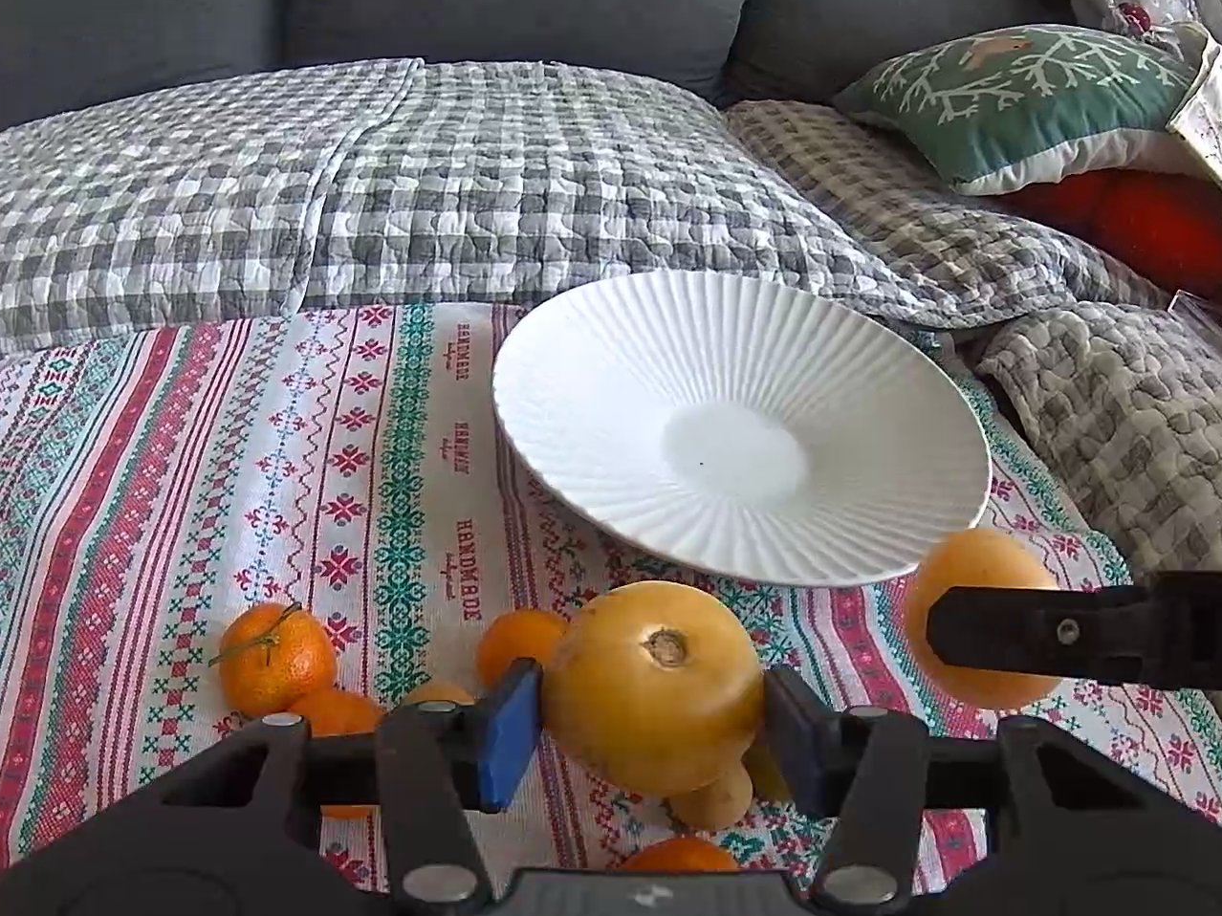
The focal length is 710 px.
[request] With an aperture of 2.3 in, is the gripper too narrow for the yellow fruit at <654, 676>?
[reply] no
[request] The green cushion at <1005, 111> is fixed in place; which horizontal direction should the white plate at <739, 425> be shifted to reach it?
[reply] right
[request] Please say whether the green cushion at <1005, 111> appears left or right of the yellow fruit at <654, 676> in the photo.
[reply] right
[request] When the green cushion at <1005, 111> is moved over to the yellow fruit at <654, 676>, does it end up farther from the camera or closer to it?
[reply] closer
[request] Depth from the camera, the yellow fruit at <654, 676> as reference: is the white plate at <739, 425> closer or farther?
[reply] farther
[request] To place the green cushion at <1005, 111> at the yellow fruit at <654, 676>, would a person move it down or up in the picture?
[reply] down
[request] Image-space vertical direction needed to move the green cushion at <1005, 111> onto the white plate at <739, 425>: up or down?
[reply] down
